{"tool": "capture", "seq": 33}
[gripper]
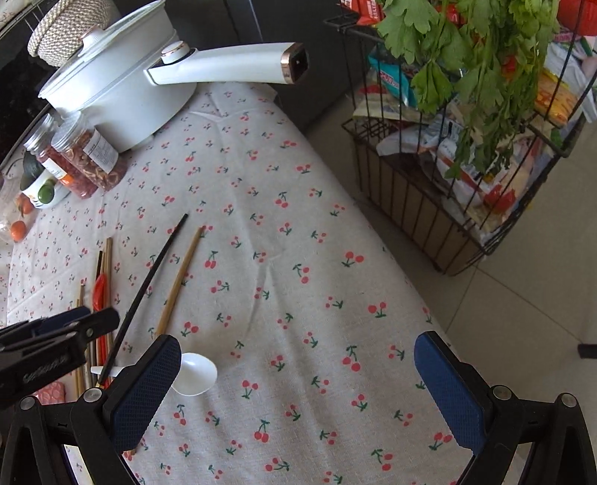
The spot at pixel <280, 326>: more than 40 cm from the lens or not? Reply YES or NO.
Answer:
NO
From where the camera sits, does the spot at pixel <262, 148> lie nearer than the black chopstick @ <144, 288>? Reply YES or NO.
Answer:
NO
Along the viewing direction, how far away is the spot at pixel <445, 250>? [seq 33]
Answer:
39.0 cm
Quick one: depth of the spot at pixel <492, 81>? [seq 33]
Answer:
10.7 cm
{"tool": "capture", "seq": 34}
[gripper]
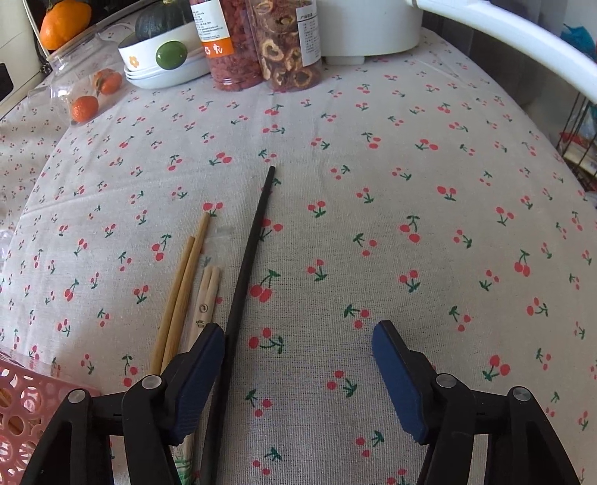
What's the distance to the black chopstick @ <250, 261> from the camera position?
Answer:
14.1 cm
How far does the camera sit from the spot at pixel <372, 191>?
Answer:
15.7 cm
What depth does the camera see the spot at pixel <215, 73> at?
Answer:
22.2 cm
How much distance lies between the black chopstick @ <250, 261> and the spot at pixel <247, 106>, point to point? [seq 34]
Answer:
15.4 cm
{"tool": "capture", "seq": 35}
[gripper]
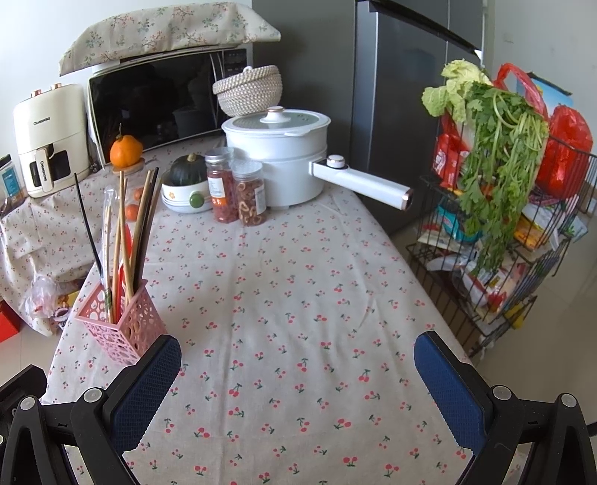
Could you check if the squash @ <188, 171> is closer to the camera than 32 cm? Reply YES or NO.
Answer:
NO
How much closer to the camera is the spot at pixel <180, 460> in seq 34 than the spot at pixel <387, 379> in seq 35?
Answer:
19.0 cm
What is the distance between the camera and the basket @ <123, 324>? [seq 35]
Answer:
23.2 cm
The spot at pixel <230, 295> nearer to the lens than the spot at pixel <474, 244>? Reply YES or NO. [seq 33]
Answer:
YES
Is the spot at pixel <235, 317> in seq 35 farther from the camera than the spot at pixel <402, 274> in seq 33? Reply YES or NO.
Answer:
YES
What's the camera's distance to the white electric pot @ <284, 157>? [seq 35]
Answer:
50.3 cm
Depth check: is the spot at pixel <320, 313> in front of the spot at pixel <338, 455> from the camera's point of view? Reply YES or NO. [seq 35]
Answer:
NO
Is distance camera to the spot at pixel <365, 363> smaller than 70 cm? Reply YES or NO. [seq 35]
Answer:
YES
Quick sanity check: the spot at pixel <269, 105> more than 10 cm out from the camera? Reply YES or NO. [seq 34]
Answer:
YES
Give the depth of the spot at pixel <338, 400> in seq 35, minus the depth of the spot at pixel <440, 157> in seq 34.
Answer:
9.9 cm
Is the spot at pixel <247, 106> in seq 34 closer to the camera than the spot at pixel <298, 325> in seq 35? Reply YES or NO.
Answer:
YES
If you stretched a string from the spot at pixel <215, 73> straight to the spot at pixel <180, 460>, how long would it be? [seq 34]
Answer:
30.5 cm
